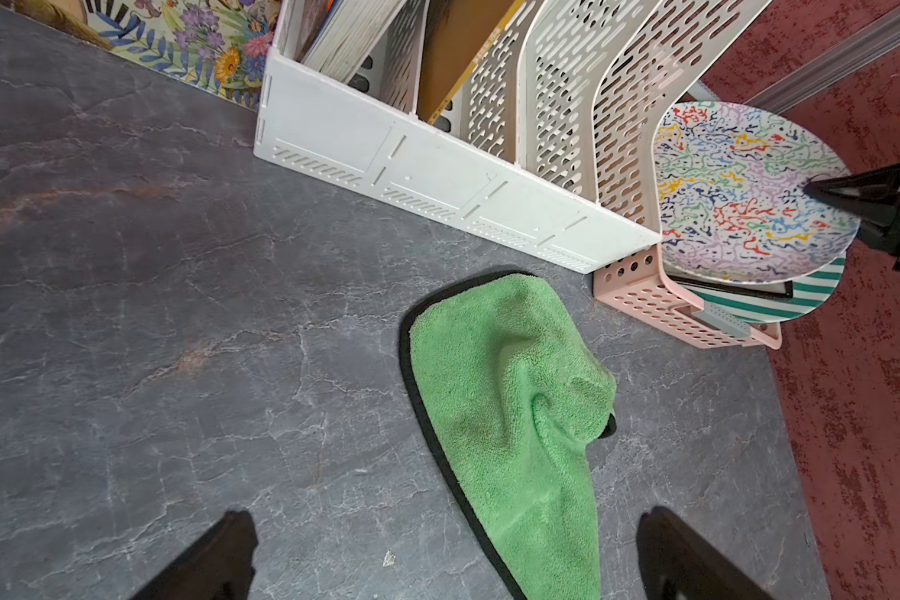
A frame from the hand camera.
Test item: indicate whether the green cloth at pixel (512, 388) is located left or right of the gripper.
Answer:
right
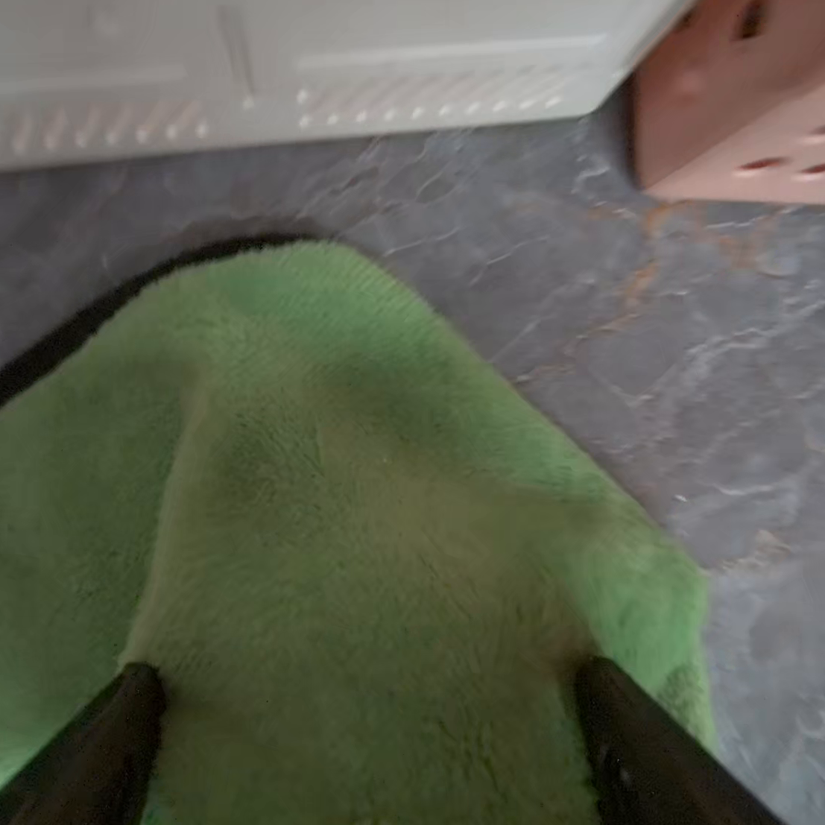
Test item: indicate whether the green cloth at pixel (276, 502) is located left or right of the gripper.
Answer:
left
